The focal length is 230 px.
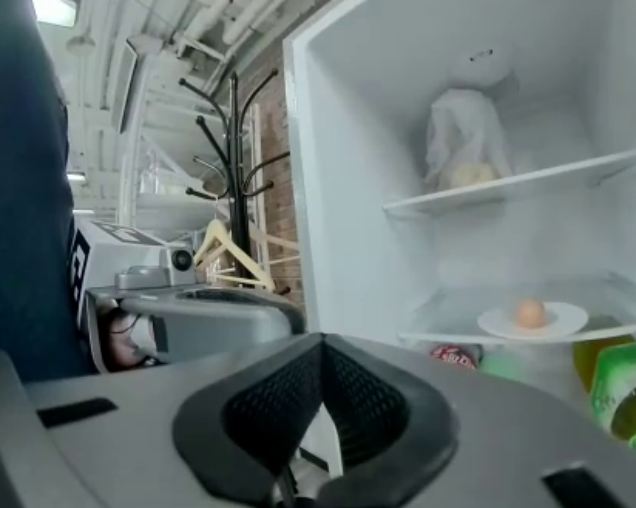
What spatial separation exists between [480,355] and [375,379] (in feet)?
1.760

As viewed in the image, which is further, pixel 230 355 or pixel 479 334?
pixel 479 334

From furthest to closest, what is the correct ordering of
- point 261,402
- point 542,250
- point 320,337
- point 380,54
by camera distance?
1. point 542,250
2. point 380,54
3. point 320,337
4. point 261,402

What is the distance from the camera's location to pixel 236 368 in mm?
77

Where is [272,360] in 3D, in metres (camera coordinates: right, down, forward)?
(-0.018, 0.041, 0.086)

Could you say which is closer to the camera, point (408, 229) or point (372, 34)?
point (372, 34)

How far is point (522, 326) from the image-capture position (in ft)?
0.805

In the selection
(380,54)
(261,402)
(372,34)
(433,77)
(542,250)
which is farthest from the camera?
(542,250)

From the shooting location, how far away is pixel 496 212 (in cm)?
43.8

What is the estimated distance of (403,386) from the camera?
67 mm

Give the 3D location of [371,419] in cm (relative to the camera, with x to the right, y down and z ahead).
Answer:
(1.9, 6.2, 7.8)

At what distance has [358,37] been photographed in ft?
0.739

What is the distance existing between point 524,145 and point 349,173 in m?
0.432

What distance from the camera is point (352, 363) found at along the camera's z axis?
0.089 metres

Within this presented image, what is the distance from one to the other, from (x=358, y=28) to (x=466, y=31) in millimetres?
149

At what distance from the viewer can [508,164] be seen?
0.305m

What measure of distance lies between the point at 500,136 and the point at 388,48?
0.237m

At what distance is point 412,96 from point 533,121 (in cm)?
29.9

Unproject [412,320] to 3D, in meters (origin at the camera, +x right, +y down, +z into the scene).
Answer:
(0.168, 0.122, 0.396)

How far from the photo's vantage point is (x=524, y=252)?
0.407 m

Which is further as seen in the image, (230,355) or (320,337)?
(320,337)

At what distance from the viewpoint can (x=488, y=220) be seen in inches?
17.81

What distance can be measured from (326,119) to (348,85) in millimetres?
111
